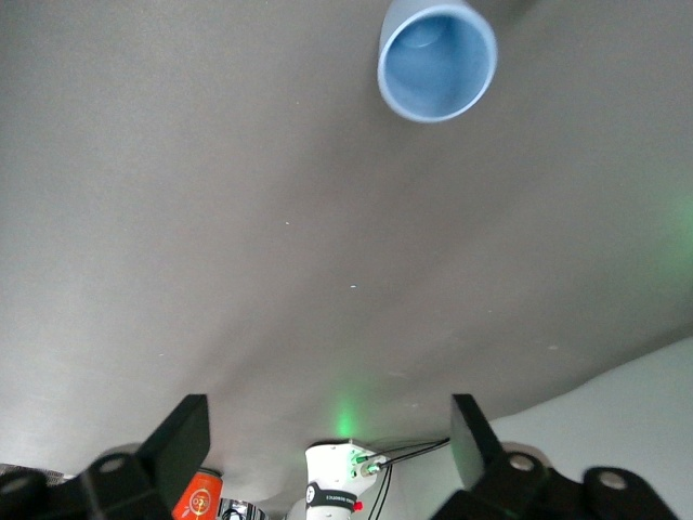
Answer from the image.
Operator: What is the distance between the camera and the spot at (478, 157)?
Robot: It's about 45.2 cm away.
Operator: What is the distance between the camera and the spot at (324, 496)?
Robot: It's about 99.3 cm away.
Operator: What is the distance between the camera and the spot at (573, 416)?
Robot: It's about 80.3 cm away.
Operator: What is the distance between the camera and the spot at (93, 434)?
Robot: It's about 104.4 cm away.
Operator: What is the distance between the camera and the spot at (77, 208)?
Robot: It's about 50.5 cm away.
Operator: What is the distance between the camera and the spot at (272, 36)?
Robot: It's about 36.2 cm away.
